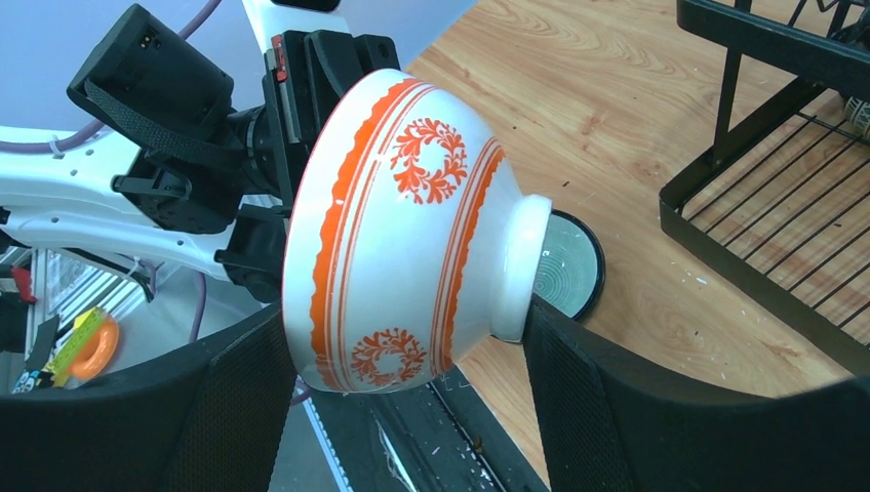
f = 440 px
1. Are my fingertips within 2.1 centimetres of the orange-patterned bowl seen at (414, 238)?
No.
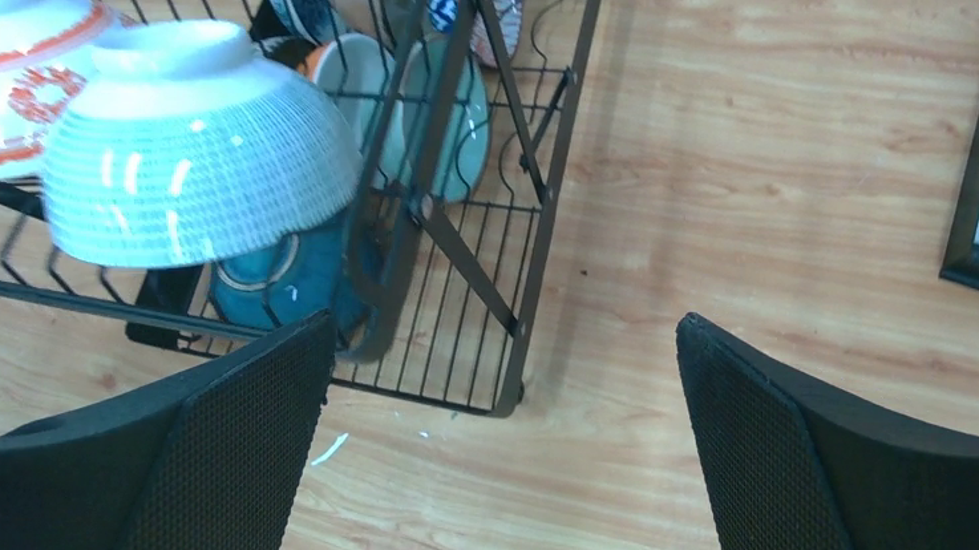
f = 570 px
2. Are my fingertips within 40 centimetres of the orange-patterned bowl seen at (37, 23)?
Yes.
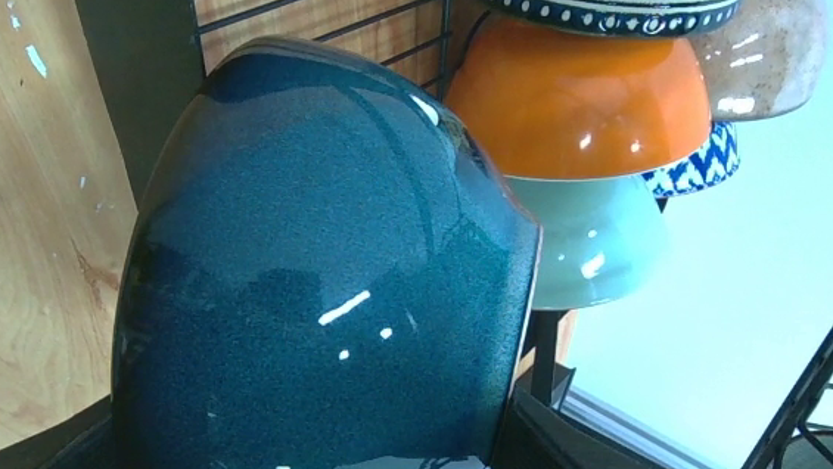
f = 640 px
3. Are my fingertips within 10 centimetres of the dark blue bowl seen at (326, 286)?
Yes.
